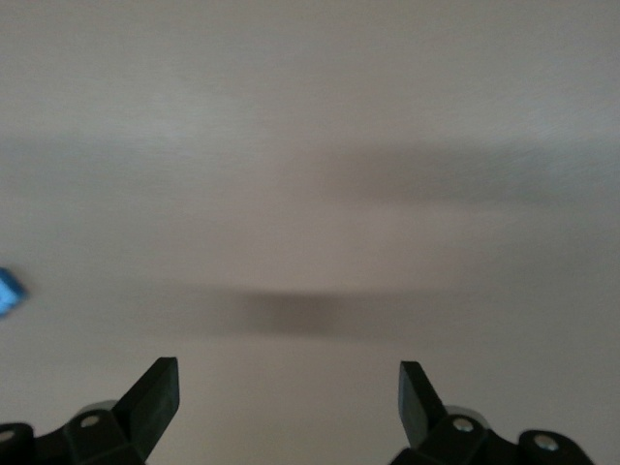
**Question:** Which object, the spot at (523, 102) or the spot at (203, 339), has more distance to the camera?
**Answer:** The more distant is the spot at (203, 339).

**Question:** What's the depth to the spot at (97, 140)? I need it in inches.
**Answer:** Somewhere near 8.3 inches.

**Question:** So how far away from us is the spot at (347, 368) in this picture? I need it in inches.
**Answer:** Somewhere near 9.2 inches.

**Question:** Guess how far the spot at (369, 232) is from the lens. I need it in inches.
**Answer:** The depth is 8.5 inches.

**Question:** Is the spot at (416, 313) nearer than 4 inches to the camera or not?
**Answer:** No

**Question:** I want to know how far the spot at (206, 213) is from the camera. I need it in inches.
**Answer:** Depth: 8.5 inches.

